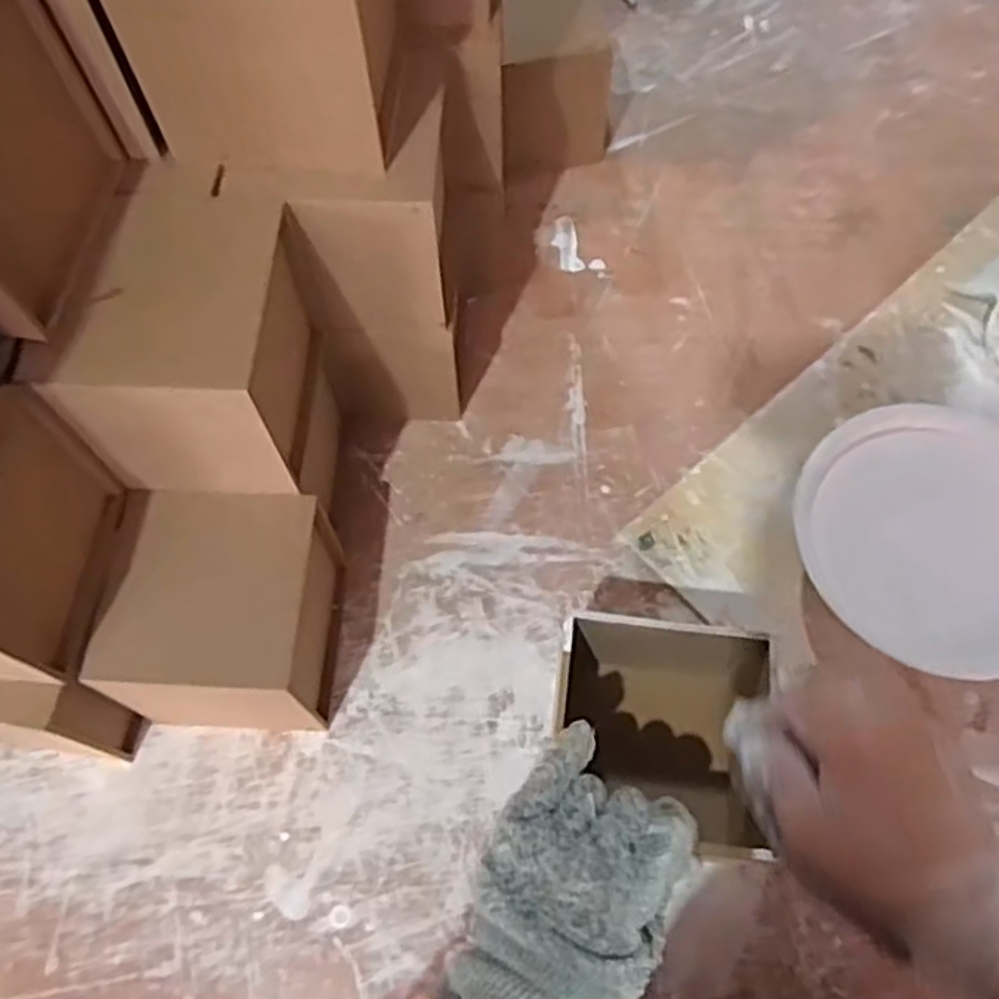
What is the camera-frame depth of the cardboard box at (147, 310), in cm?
45.1
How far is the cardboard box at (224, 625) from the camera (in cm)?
49.9
